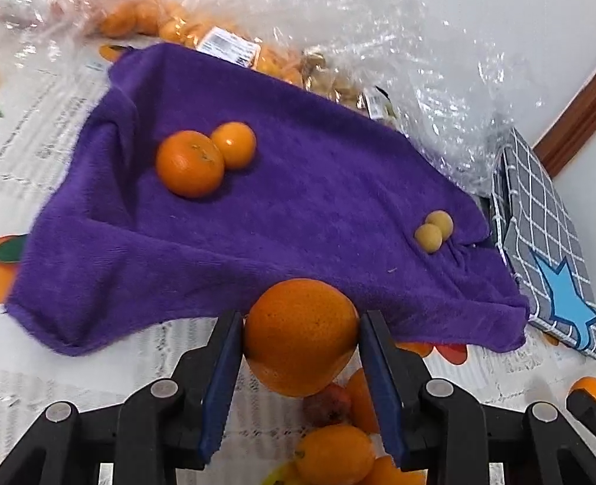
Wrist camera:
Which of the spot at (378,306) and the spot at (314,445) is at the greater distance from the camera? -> spot at (378,306)
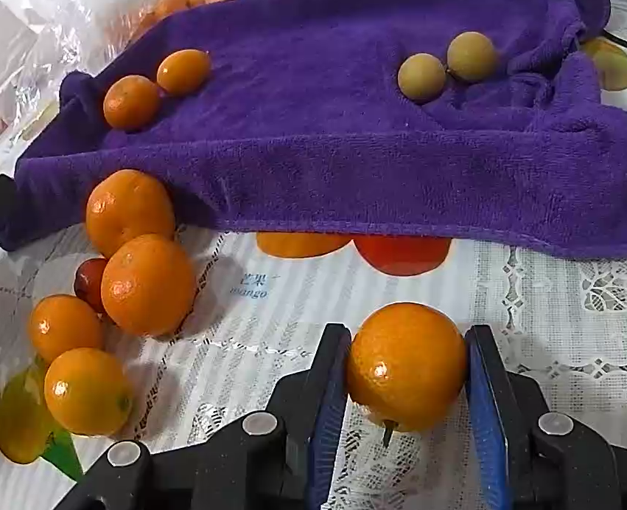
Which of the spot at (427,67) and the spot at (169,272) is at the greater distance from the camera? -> spot at (427,67)
